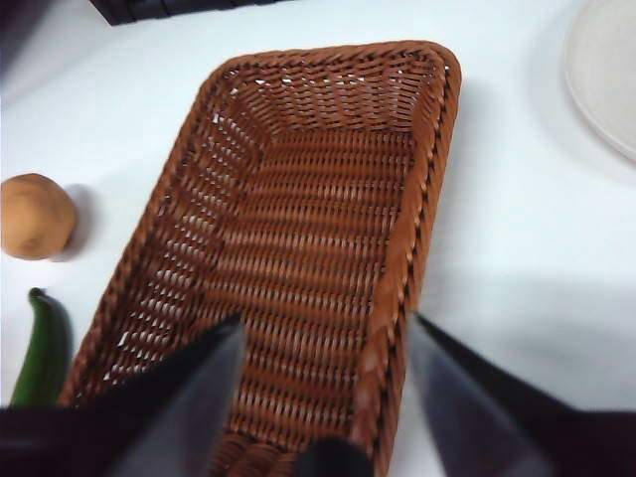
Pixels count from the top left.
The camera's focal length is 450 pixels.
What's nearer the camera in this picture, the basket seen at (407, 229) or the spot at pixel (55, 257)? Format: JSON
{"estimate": "basket seen at (407, 229)"}

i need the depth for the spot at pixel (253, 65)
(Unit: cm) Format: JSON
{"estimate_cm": 32.8}

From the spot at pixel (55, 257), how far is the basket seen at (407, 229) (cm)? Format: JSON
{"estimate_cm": 33.9}

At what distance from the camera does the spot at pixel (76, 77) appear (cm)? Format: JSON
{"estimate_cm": 53.7}

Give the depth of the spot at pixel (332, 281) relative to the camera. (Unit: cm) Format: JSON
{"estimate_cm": 29.2}

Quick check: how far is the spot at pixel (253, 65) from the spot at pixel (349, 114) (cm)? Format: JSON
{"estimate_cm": 7.8}

